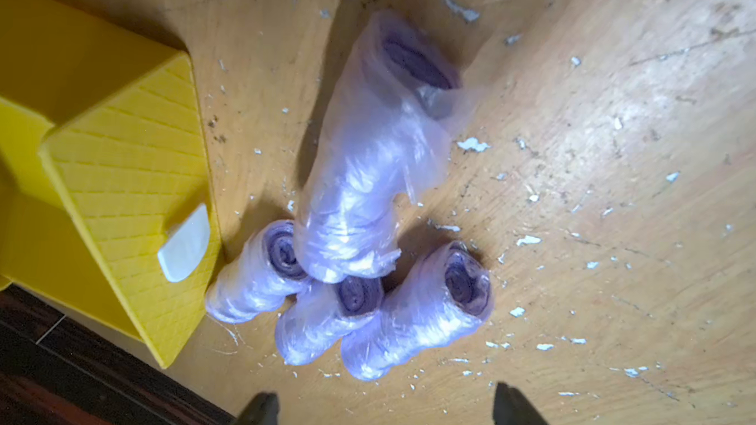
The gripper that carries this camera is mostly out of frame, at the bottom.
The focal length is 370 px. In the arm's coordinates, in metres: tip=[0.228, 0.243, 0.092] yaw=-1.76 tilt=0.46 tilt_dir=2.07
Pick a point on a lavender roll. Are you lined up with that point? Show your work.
Lavender roll: pixel (438, 306)
Spot straight below the gripper: (457, 183)
Offset right in the image ~ 0.004 m
Offset up in the image ~ -0.037 m
Image right, in the arm's axes = (cos(yaw), sin(yaw)) = (cos(-1.76), sin(-1.76)) = (-0.188, -0.982)
Image up, in the arm's axes = (-sin(yaw), cos(yaw)) = (0.982, -0.188)
Move = offset right * image right + offset up * image up = 0.004 * (-0.188, -0.982) + (-0.037) * (0.982, -0.188) = (-0.037, 0.003) m
New position = tip + move = (0.228, 0.243) + (-0.037, 0.003) = (0.191, 0.246) m
Length of the move = sqrt((-0.037)**2 + 0.003**2) = 0.037 m
Lined up (within 0.02 m)? 0.037 >= 0.02, so no
